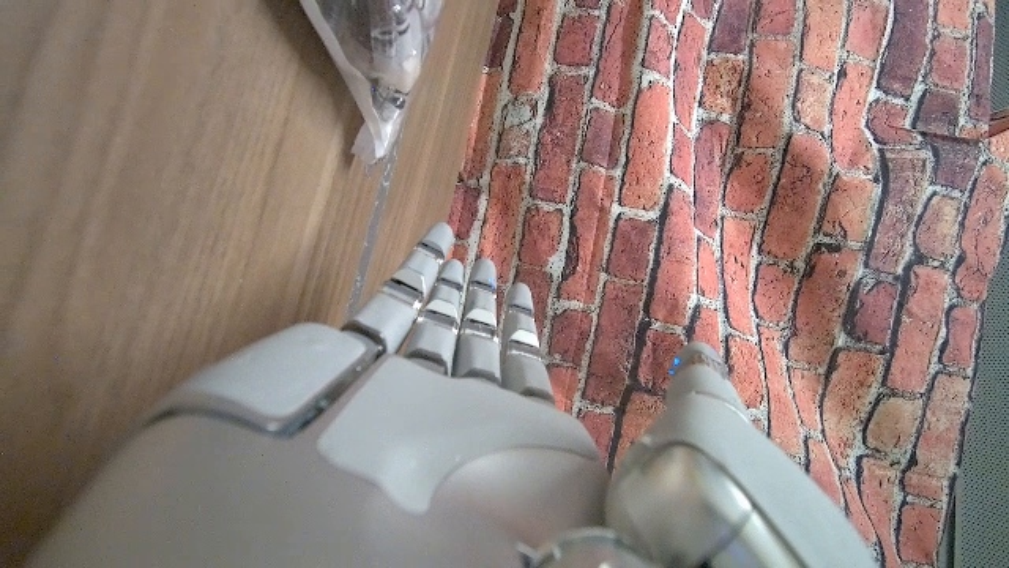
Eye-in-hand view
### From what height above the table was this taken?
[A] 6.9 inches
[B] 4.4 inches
[B] 4.4 inches

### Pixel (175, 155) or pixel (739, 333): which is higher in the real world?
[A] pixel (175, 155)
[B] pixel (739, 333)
[B] pixel (739, 333)

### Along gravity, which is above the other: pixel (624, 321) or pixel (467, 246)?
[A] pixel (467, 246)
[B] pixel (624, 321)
[B] pixel (624, 321)

